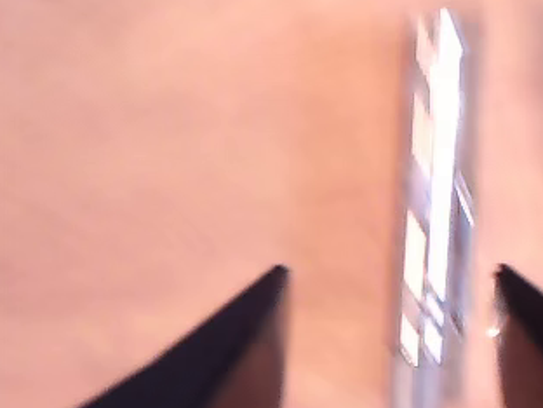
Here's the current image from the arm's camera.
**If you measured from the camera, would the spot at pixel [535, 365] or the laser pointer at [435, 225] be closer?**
The spot at pixel [535, 365]

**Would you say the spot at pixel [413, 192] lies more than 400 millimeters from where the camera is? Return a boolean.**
False

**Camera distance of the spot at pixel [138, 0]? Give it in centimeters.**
25.9 centimeters

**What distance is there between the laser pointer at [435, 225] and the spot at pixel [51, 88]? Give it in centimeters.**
14.5 centimeters

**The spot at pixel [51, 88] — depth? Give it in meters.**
0.282 meters

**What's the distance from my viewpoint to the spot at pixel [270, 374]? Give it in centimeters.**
11.9 centimeters

